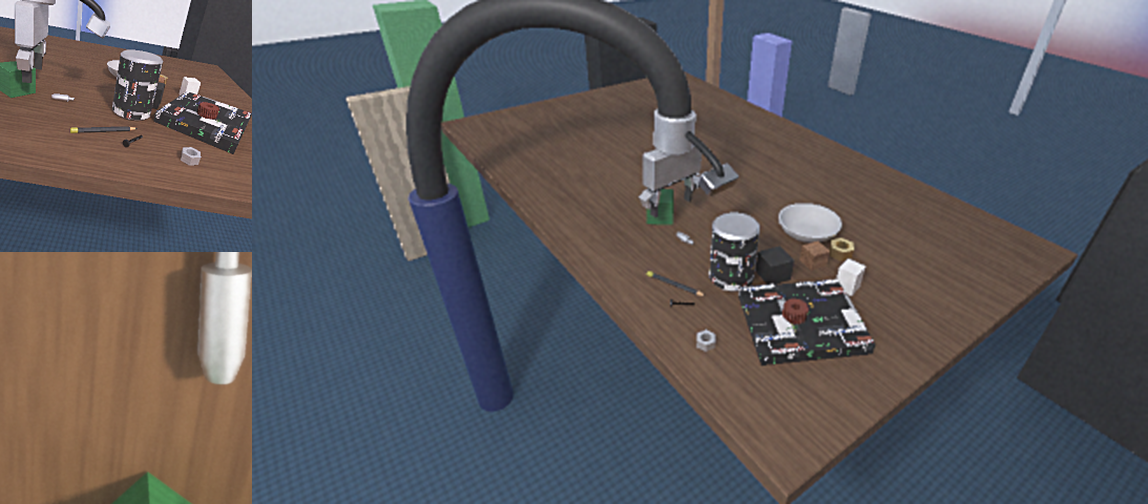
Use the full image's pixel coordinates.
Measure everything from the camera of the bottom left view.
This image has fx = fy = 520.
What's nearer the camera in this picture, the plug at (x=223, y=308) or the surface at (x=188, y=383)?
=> the plug at (x=223, y=308)
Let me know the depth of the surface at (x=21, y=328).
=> 13.8 cm
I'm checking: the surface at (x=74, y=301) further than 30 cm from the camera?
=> no
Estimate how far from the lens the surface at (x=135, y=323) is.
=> 13.7 cm
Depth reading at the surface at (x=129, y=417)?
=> 15.1 cm
